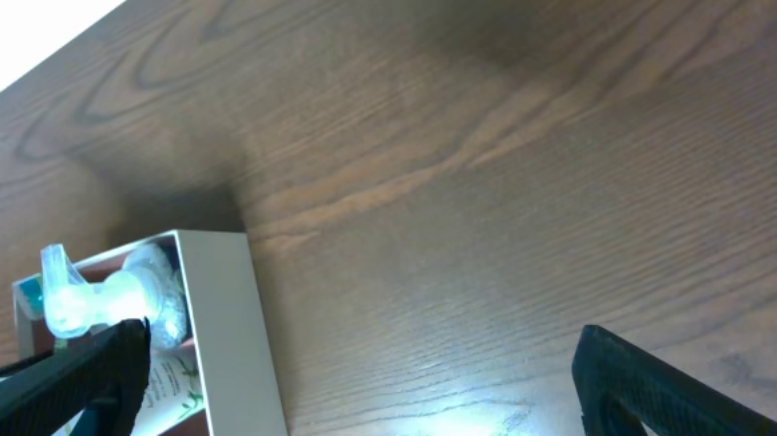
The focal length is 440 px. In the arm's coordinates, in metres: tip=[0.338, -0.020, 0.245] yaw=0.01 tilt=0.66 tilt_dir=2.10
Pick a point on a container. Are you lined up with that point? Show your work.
Container: pixel (237, 336)
Spot straight below the gripper: (481, 287)
Gap right in the picture ≈ -0.190 m
Gap up in the picture ≈ -0.043 m
Picture right, in the arm's axes = (cos(yaw), sin(yaw)) = (cos(0.01), sin(0.01)) = (1.000, 0.010)
Picture up, in the arm's axes = (-sin(yaw), cos(yaw)) = (-0.010, 1.000)
Move = gap right · picture right + gap up · picture up = -0.190 · (1.000, 0.010) + (-0.043) · (-0.010, 1.000) = (-0.190, -0.045) m
New position = tip + move = (0.338, -0.020) + (-0.190, -0.045) = (0.148, -0.065) m
Length of the move = √((-0.190)² + (-0.045)²) = 0.195 m
Lined up (within 0.02 m)? 0.195 ≥ 0.02, so no
